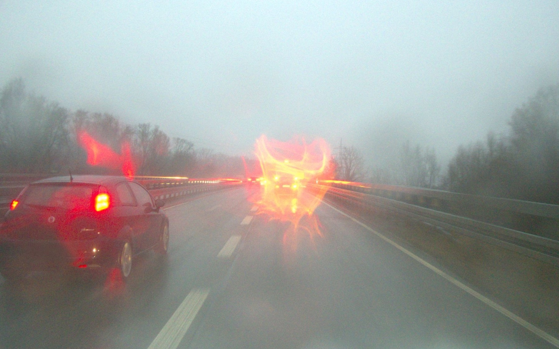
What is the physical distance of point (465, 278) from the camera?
7883 mm

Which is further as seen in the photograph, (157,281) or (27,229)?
(157,281)

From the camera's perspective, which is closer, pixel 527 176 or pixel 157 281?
pixel 157 281

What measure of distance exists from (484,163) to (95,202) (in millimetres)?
12819

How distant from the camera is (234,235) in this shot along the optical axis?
484 inches

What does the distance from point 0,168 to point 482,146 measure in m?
13.4

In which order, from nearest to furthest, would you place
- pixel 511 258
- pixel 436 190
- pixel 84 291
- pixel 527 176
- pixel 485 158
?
pixel 84 291 → pixel 511 258 → pixel 436 190 → pixel 527 176 → pixel 485 158

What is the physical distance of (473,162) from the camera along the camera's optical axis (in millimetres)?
15659

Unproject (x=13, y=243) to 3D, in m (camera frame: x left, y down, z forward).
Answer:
(2.86, 0.71, 5.48)

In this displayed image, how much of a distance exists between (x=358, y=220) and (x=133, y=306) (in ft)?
40.4

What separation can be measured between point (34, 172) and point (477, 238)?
24.5 feet

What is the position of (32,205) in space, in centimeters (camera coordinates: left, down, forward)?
(276, 33, 569)

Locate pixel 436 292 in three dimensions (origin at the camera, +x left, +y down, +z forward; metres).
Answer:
(-2.19, 1.57, 6.99)

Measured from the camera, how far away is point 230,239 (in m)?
11.7

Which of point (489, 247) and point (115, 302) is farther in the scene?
point (489, 247)

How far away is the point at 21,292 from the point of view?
541 centimetres

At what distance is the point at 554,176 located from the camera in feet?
41.2

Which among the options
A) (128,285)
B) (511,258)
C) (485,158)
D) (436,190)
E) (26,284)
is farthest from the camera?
(485,158)

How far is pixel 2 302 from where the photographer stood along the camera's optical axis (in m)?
5.48

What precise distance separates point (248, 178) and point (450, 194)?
59374mm

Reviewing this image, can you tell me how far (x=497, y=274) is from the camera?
812 centimetres

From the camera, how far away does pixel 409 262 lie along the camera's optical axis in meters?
9.47

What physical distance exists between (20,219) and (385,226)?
10.9 metres
